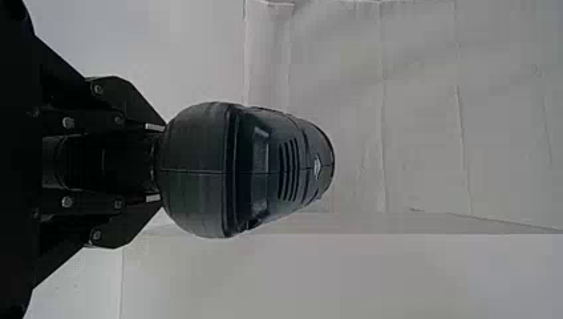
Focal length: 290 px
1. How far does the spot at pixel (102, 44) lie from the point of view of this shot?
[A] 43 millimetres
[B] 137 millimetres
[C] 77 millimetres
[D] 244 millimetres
D
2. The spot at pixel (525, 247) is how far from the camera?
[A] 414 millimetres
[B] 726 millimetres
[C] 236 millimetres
C
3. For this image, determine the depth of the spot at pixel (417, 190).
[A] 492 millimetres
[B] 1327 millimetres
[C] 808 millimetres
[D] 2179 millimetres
C
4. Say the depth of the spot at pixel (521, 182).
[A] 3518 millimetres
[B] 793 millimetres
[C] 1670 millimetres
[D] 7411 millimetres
B
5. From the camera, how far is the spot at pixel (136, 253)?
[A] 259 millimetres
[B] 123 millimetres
A
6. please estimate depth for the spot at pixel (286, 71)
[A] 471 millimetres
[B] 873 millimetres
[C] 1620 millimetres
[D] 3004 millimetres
B
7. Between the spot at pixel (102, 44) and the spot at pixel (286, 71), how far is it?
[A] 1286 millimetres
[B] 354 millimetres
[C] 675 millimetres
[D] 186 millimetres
C
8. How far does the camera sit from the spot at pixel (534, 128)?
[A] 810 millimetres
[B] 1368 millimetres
A
